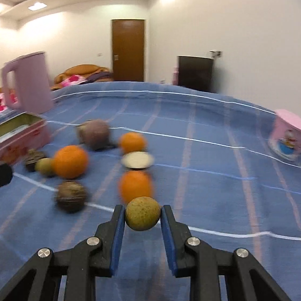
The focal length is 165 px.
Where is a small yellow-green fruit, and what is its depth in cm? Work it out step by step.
Location: (142, 213)
Opposite edges: (142, 230), (143, 196)
Apparent span = √((143 − 142)² + (230 − 196)²) = 34 px
Real span ≈ 2.4 cm
Depth = focal length × real span ÷ apparent span = 165 × 2.4 ÷ 34 = 11.6 cm
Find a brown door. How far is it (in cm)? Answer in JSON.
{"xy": [128, 50], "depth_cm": 349.6}
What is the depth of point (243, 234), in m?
0.132
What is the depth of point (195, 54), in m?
1.667
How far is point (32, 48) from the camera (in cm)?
272.1
